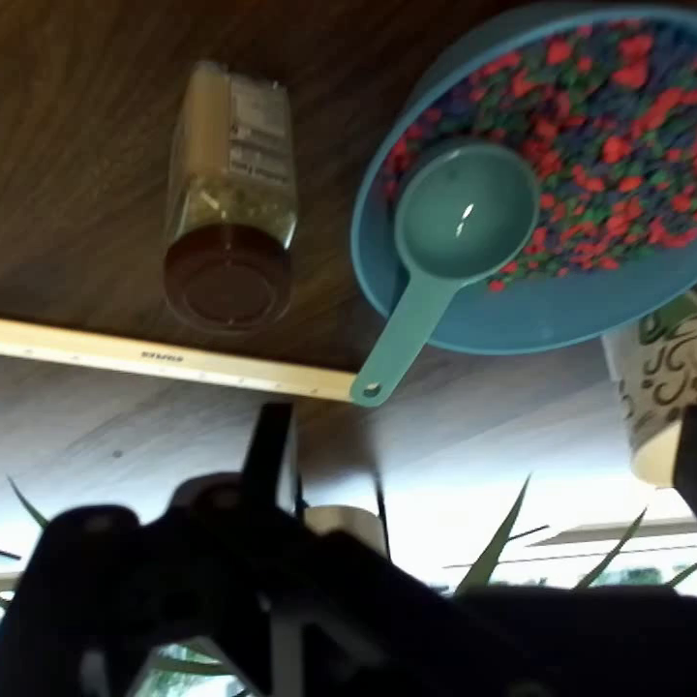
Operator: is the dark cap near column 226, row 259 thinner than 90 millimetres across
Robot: yes
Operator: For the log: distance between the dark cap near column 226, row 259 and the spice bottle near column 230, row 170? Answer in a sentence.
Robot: The segment joining the dark cap near column 226, row 259 and the spice bottle near column 230, row 170 has a length of 33 millimetres.
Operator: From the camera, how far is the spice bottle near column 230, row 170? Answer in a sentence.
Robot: The camera sees the spice bottle near column 230, row 170 at a depth of 234 millimetres.
